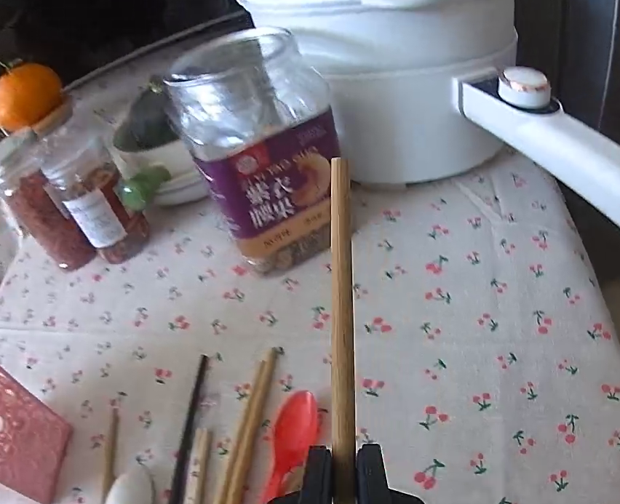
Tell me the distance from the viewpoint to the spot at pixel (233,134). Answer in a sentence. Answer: That's 267 mm.
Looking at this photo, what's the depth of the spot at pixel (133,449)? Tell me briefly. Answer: Somewhere near 262 mm.
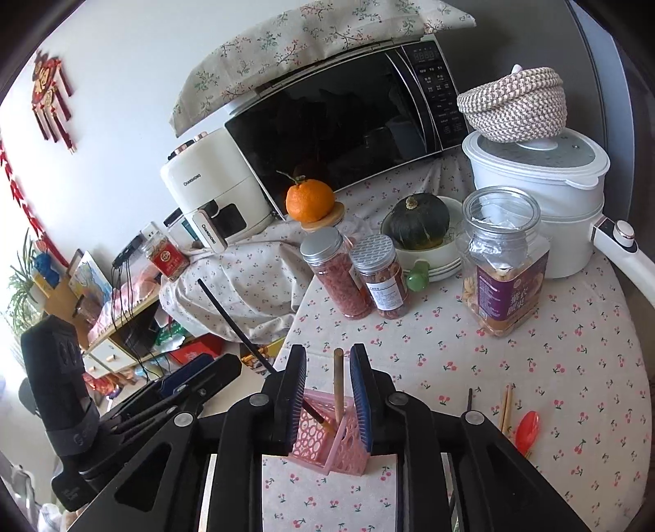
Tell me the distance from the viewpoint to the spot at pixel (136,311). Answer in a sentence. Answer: That's 734 mm.
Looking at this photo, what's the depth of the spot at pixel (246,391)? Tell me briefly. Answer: Somewhere near 804 mm.
